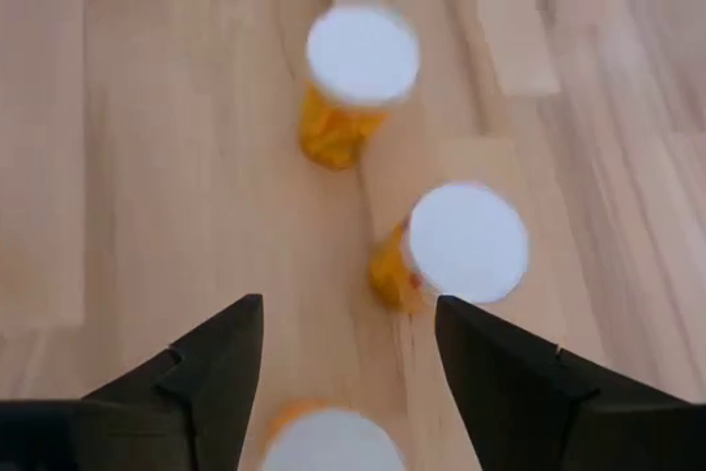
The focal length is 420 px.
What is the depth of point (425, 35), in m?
0.26
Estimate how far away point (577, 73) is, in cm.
26.8
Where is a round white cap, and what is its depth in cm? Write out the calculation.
Pixel: (334, 440)
Opposite edges: (275, 439), (391, 439)
Apparent span = 391 - 275 = 116 px
Real span ≈ 3.6 cm
Depth = focal length * real span / apparent span = 420 * 3.6 / 116 = 13.0 cm
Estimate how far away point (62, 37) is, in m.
0.22
